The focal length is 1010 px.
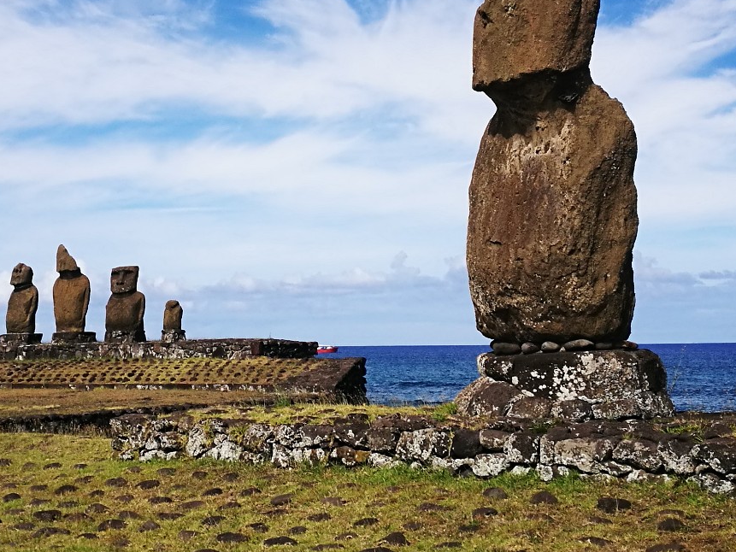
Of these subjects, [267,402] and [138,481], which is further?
[267,402]

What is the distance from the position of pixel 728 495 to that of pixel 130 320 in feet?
107

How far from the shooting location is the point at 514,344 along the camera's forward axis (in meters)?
14.0

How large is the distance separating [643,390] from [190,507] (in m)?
5.79

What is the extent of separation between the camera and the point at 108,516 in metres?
12.2

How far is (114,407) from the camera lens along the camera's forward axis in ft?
87.5

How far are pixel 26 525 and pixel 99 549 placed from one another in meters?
1.66

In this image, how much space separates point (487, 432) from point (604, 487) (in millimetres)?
1566

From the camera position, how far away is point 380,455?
13447mm

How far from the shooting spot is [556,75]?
1319 cm

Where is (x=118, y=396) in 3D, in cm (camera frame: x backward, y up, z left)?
(-3110, -361, 765)

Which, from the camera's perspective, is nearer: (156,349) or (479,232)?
(479,232)

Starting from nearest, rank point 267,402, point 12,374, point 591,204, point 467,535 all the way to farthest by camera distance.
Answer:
point 467,535
point 591,204
point 267,402
point 12,374

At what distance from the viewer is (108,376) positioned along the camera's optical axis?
35809 millimetres

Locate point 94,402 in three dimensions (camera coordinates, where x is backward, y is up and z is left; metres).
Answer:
(-29.13, -3.56, 7.86)

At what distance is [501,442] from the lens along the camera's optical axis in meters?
12.4

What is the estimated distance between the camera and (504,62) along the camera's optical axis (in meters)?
13.4

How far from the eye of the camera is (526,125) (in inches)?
542

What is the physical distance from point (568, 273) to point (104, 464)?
24.0 feet

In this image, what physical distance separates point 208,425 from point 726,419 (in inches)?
279

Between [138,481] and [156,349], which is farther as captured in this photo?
[156,349]

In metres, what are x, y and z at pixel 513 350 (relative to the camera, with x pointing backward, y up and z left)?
(-13.97, -0.95, -1.90)

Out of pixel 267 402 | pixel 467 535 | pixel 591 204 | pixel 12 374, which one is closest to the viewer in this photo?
pixel 467 535
